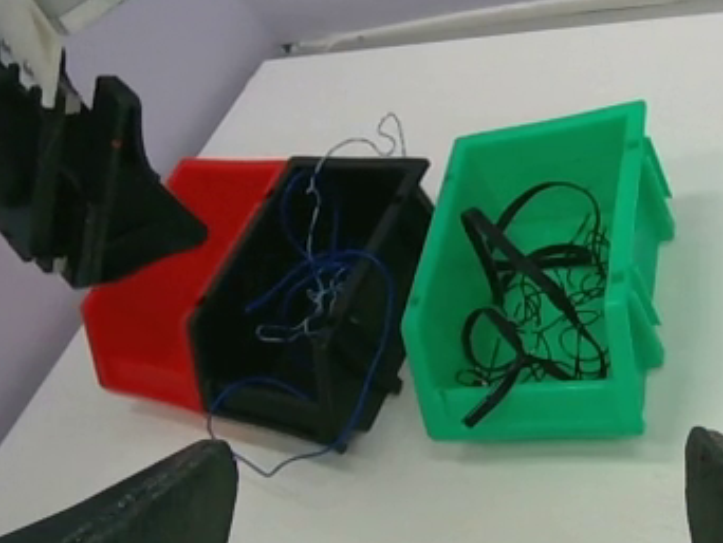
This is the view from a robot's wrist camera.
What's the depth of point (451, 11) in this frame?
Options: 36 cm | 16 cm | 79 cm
79 cm
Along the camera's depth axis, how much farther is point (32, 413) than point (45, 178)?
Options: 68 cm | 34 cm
34 cm
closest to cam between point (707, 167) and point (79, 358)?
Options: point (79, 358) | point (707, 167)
point (707, 167)
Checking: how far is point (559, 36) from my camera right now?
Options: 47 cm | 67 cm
67 cm
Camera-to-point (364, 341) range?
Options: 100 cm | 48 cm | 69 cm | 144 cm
48 cm
